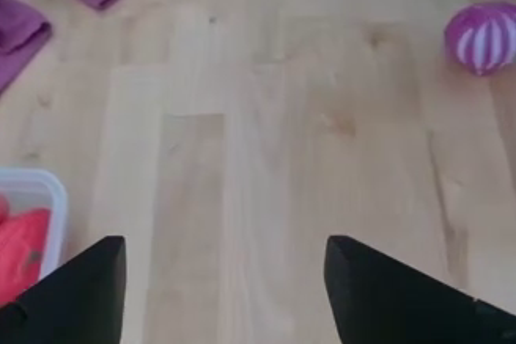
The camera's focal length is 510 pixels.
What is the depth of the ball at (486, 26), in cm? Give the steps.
Physical size ≈ 4.4 cm
Opposite edges: (476, 6), (506, 65)
Apparent size = √((506 - 476)² + (65 - 6)²) = 66 px
Distance = focal length · physical size / apparent size = 510 · 4.4 / 66 = 34.0 cm
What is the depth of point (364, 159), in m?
0.349
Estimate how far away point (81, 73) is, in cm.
42.2
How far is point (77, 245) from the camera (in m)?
0.354
